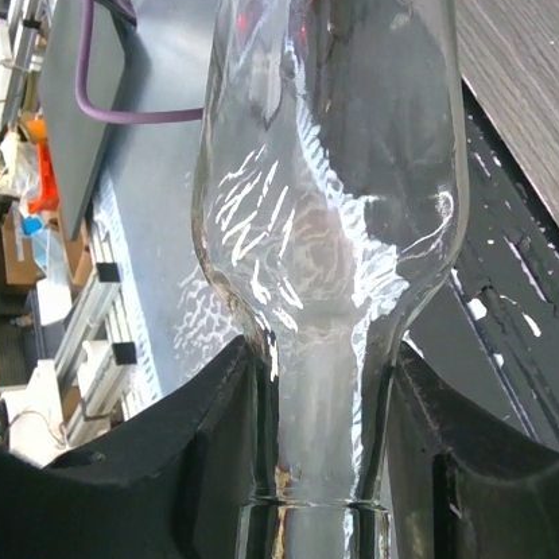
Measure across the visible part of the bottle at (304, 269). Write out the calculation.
Actual size ≈ 5.2 cm
Opposite edges: (202, 269), (449, 269)
Apparent size = 449 - 202 = 247 px
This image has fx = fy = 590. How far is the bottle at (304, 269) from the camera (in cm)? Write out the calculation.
Distance = focal length × actual size / apparent size = 590 × 5.2 / 247 = 12.4 cm
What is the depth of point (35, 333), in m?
3.80
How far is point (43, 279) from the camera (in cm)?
367.1
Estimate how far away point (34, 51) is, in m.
1.17
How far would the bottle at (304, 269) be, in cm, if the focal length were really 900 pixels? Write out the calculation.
Distance = focal length × actual size / apparent size = 900 × 5.2 / 247 = 18.9 cm
